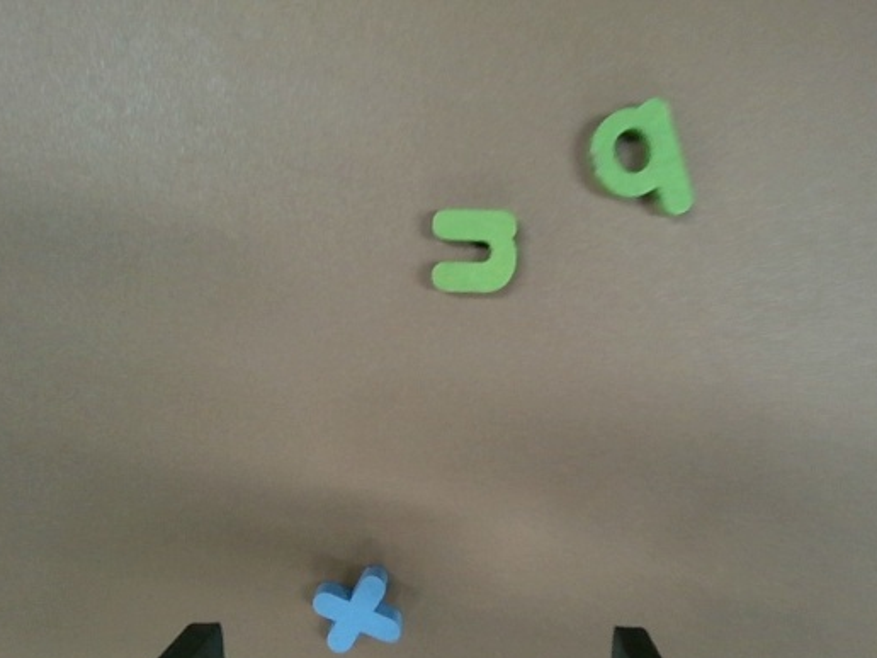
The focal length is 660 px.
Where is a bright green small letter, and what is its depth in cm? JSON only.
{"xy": [663, 177], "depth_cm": 18.4}
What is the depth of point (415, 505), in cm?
21.1
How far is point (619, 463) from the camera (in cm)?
21.0
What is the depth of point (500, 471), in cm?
20.9
